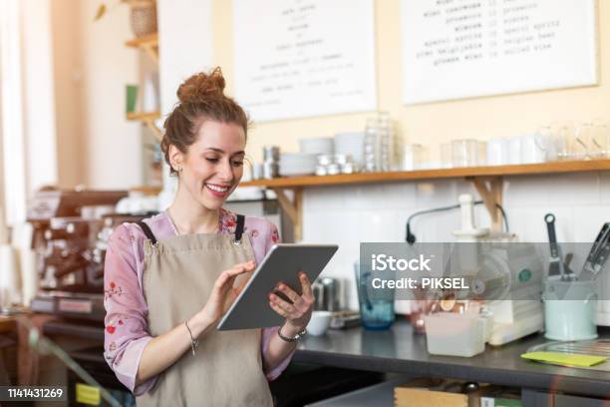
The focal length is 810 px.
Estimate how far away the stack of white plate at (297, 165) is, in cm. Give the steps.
Edge pixels: (279, 163), (316, 161)
Real size ≈ 12.7 cm
Size in the image = √((316 − 279)² + (163 − 161)²) = 37 px
Depth = focal length × real size / size in the image = 810 × 12.7 / 37 = 278.0 cm
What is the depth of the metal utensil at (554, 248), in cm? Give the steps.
Edge pixels: (552, 213), (556, 276)
Real size ≈ 18.0 cm
Size in the image = √((556 − 552)² + (276 − 213)²) = 63 px
Depth = focal length × real size / size in the image = 810 × 18.0 / 63 = 231.4 cm
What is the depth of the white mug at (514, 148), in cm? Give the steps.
Edge pixels: (514, 136), (515, 164)
Real size ≈ 8.2 cm
Size in the image = √((515 − 514)² + (164 − 136)²) = 28 px
Depth = focal length × real size / size in the image = 810 × 8.2 / 28 = 237.2 cm
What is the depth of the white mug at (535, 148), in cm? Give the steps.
Edge pixels: (533, 134), (533, 163)
Real size ≈ 8.5 cm
Size in the image = 163 − 134 = 29 px
Depth = focal length × real size / size in the image = 810 × 8.5 / 29 = 237.4 cm
